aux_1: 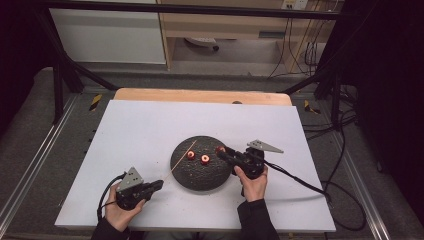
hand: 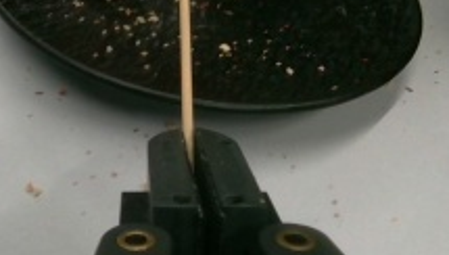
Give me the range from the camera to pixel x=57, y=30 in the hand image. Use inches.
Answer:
6.6
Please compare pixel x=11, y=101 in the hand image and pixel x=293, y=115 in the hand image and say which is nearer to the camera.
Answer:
pixel x=11, y=101 in the hand image
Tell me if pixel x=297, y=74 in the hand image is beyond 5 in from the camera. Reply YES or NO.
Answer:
YES
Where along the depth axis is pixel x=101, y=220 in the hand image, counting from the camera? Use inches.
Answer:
5.6
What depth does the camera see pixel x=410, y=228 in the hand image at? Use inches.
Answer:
6.7
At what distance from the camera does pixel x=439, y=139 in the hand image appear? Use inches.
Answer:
8.1
